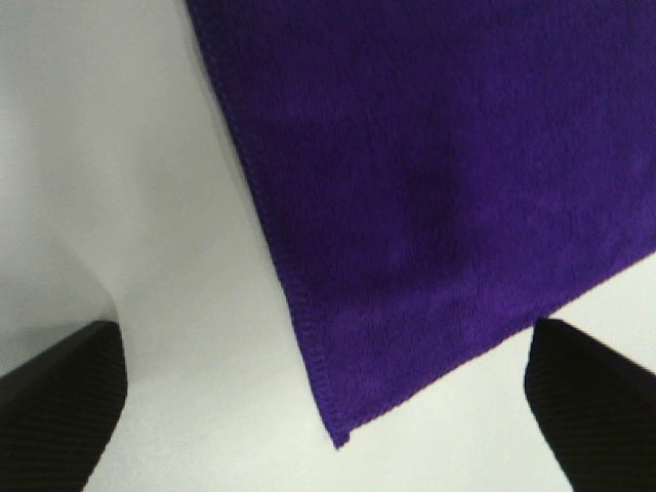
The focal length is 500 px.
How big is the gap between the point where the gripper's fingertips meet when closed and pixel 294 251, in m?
0.03

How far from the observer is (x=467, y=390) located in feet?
0.56

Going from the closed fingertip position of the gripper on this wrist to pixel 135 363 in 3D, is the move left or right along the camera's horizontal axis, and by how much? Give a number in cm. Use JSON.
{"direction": "left", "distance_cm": 4.5}

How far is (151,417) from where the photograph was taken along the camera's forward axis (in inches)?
5.01

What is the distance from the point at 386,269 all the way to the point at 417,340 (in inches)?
1.10

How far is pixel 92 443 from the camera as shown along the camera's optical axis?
105 millimetres

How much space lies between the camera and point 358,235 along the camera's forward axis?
0.14 meters

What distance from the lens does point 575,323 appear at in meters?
0.19

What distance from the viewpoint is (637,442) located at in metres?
0.08

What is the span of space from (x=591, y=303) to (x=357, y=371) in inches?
3.86

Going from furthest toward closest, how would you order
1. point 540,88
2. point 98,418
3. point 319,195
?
point 540,88 > point 319,195 > point 98,418

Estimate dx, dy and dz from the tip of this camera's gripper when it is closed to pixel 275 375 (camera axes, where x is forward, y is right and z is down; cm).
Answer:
(1.8, -1.4, 1.0)

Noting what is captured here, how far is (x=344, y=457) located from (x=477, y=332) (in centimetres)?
5.8

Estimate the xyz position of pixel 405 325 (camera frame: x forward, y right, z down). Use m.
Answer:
(0.153, 0.024, 0.031)

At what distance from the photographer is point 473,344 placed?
16.7 centimetres

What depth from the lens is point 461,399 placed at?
17.1 cm

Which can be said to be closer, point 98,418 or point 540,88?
point 98,418

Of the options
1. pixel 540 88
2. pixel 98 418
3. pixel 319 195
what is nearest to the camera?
pixel 98 418

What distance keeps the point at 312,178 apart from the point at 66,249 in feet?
0.19

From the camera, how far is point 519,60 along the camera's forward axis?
0.15 metres

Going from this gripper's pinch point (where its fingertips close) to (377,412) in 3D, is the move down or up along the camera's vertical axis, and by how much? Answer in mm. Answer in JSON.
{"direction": "down", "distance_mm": 26}

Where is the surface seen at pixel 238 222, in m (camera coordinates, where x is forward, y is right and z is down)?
(0.124, -0.022, 0.000)

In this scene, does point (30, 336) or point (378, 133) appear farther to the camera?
point (378, 133)

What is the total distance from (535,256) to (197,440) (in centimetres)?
11.9

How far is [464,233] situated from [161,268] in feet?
0.29

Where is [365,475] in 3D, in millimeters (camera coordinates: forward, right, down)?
(161, 12, 80)

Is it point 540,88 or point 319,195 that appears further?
point 540,88
